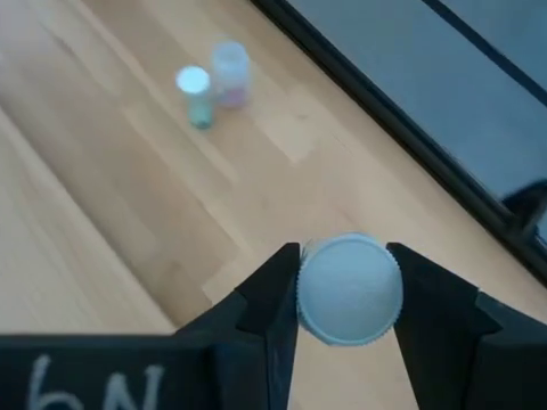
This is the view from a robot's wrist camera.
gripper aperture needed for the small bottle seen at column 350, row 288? 26 mm
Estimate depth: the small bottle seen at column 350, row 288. 84 mm
